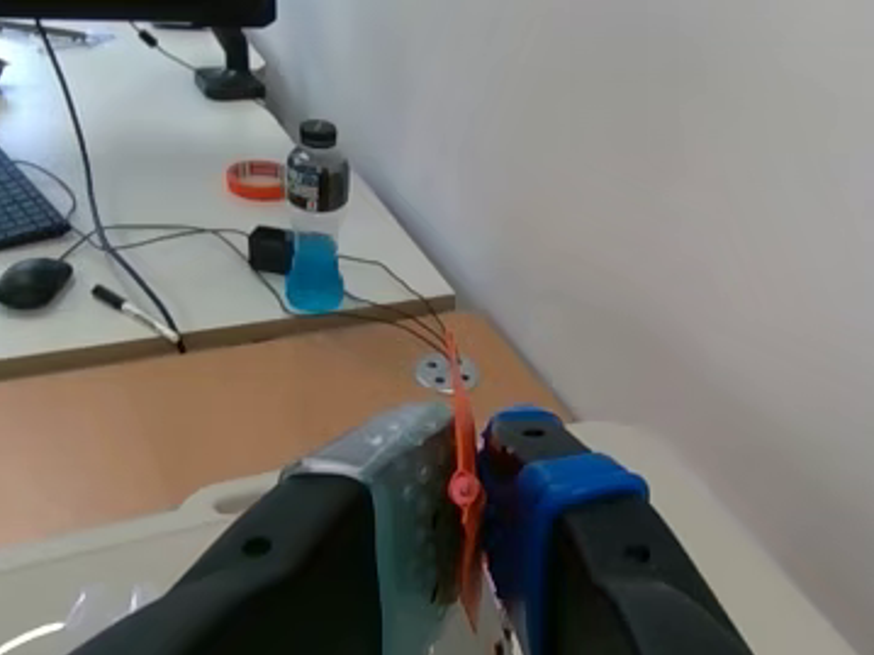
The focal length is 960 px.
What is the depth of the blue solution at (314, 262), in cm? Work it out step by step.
Physical size ~ 9.2 cm
Opposite edges: (314, 234), (314, 312)
Size in pixels = 312 - 234 = 78 px
Depth = focal length * physical size / size in pixels = 960 * 9.2 / 78 = 113.2 cm
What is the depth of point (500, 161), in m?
1.109
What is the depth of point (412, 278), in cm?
122.5
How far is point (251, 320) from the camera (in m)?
1.091
